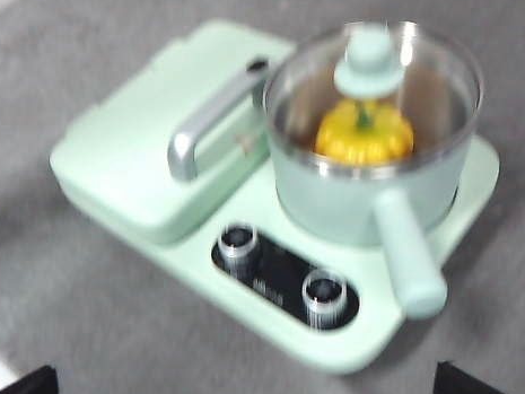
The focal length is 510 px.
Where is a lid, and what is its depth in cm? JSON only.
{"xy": [324, 62], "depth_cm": 41.8}
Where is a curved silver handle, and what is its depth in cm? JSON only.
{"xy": [252, 79], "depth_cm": 44.2}
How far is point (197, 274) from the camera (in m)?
0.422
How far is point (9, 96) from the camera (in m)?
0.703
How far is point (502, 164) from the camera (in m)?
0.507
